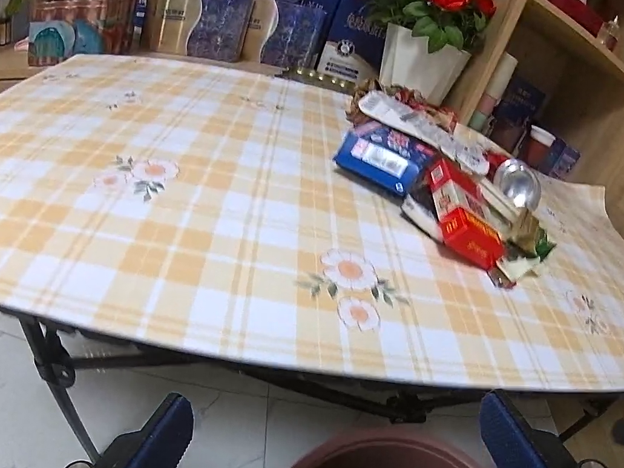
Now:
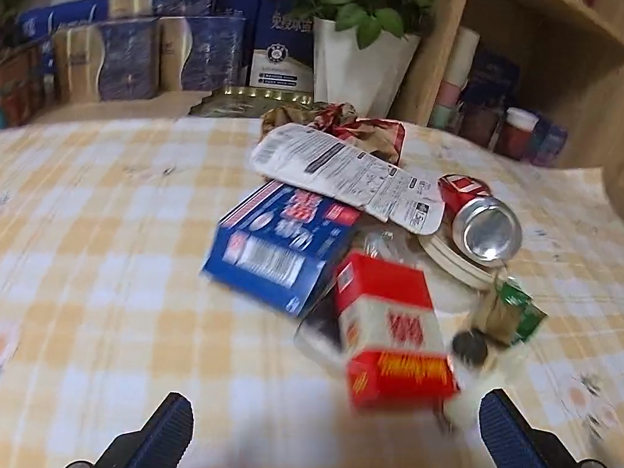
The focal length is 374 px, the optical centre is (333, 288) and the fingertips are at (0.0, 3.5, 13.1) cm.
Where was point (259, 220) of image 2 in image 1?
[375, 137]
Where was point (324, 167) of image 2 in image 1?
[411, 120]
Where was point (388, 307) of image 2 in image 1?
[466, 193]
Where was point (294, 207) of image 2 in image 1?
[394, 137]
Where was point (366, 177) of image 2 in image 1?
[437, 135]
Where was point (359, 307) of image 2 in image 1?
[449, 186]
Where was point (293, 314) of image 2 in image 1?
[397, 194]
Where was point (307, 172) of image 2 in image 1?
[401, 120]
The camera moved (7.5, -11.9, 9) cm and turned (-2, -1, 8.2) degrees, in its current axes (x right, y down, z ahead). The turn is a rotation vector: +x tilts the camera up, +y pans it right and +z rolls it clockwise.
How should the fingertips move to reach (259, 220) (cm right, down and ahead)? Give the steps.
In image 1: (375, 137)
Lens distortion: too large to triangulate
Depth by eye ≈ 25.0 cm
Right of the camera ≈ -5.0 cm
Down from the camera ≈ -4.7 cm
From the fingertips = (right, down, depth) − fingertips = (-5.0, -4.7, 25.0) − (0.0, 3.5, 13.1) = (-5.0, -8.2, 11.9) cm
Between the fingers? no
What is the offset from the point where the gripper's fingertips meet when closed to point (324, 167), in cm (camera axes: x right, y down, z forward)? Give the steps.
In image 1: (411, 120)
Lens distortion: too large to triangulate
Depth by eye ≈ 29.8 cm
Right of the camera ≈ -0.7 cm
Down from the camera ≈ -10.0 cm
From the fingertips = (right, down, depth) − fingertips = (-0.7, -10.0, 29.8) − (0.0, 3.5, 13.1) = (-0.7, -13.5, 16.7) cm
Between the fingers? no
